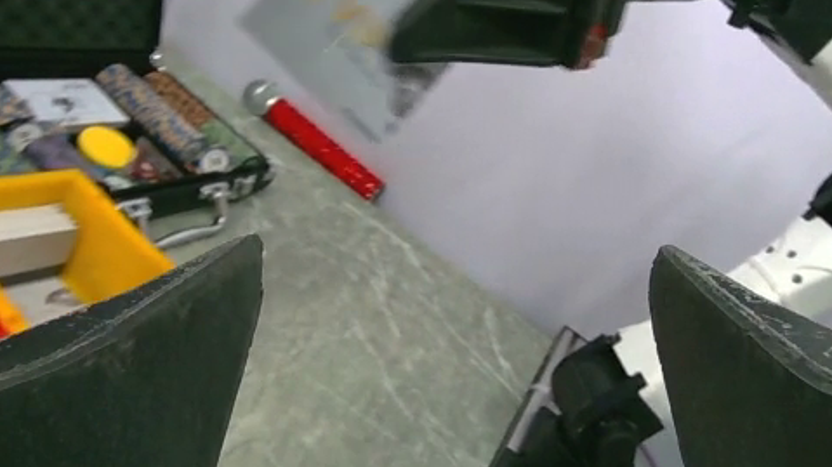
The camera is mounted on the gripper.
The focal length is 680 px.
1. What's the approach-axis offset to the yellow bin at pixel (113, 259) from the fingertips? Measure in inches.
approx. 7.0 inches
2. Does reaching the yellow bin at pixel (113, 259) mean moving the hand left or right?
left
